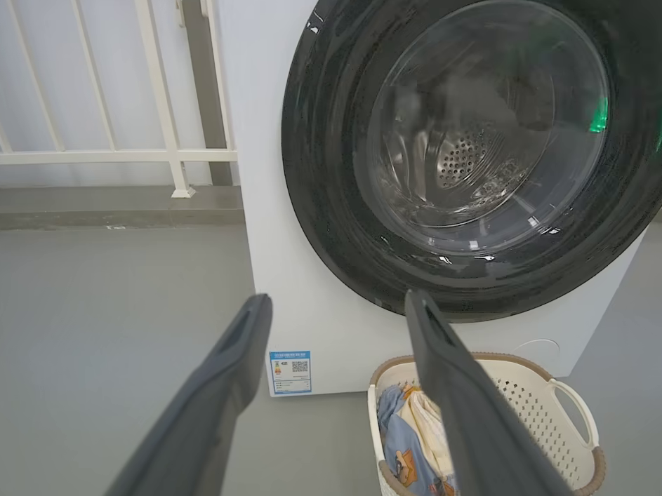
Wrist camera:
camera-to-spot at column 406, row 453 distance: 16.6 inches
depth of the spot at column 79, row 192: 50.6 inches
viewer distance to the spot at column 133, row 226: 48.3 inches
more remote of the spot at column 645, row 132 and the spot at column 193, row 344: the spot at column 193, row 344
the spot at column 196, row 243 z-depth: 43.8 inches
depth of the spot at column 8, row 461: 21.0 inches
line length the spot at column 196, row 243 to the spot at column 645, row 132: 42.8 inches
